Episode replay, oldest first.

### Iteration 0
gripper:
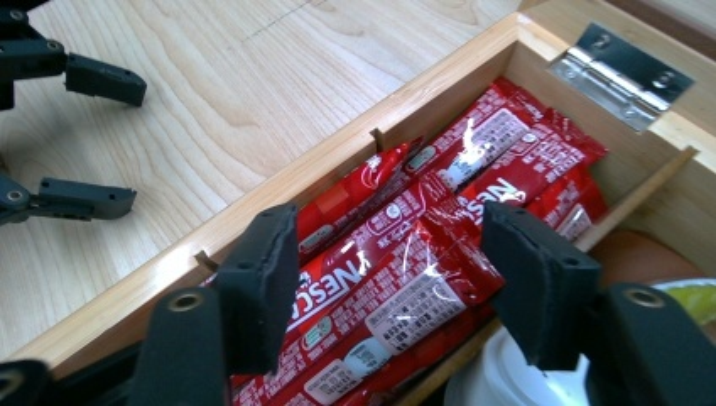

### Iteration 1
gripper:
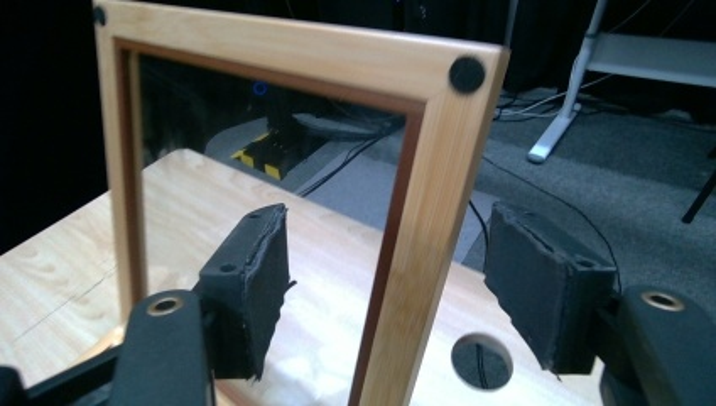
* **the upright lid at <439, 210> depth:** 12.1 centimetres
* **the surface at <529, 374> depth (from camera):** 30.0 centimetres
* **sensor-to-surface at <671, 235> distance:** 117.5 centimetres
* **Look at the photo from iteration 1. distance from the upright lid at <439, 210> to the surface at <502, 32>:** 202.1 centimetres
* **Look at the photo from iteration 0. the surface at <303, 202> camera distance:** 12.2 centimetres
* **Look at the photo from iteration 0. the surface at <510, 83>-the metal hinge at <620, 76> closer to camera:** the metal hinge at <620, 76>
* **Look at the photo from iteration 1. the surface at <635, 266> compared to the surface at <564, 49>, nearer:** the surface at <635, 266>
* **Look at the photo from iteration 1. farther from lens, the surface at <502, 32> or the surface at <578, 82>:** the surface at <502, 32>
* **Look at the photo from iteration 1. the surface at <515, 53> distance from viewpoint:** 178.6 centimetres
